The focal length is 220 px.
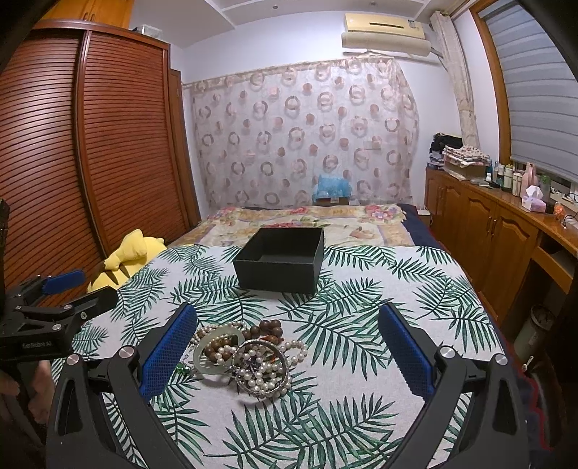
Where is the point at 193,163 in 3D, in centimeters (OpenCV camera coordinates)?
(-107.2, -91.2, 225.8)

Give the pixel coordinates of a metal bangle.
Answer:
(261, 368)

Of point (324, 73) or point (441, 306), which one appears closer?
point (441, 306)

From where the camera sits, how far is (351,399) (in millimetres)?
176

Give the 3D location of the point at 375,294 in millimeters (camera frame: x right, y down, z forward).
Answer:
(133, 77, 312)

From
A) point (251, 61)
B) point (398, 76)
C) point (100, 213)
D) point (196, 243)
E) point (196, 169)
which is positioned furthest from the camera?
point (196, 169)

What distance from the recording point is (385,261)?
0.386 m

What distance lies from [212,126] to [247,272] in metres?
2.263

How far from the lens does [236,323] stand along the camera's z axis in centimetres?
29.0

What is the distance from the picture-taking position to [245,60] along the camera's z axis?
170.0cm

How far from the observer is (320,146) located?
200.7 cm

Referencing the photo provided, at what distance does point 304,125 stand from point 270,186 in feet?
2.366

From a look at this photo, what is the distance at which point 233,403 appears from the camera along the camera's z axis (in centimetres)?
18.4

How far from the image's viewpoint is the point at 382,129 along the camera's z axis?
178.4 centimetres

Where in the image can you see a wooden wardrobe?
(72, 144)

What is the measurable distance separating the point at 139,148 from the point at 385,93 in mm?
2083

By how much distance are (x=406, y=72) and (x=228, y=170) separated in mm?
2154

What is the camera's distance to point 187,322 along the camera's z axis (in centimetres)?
9.8

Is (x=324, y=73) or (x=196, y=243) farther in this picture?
(x=324, y=73)
